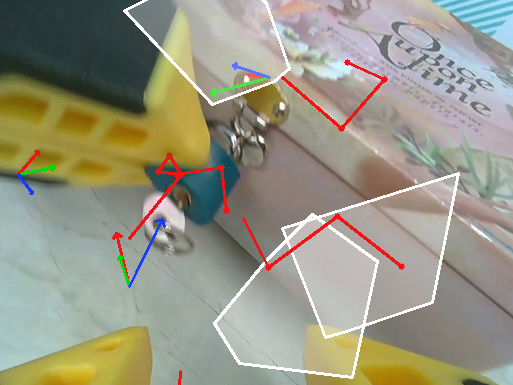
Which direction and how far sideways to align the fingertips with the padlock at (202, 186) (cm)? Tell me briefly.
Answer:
Something like 0.7 cm left.
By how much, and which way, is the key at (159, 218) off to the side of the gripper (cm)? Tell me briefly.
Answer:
For the key at (159, 218): 1.9 cm left.
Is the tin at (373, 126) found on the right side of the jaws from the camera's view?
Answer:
yes
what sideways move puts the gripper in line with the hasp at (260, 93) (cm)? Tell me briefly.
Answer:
Approximately 1.2 cm right.
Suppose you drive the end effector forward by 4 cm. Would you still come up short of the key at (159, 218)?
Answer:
no
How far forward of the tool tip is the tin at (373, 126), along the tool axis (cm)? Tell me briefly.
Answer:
About 4.7 cm, forward only.
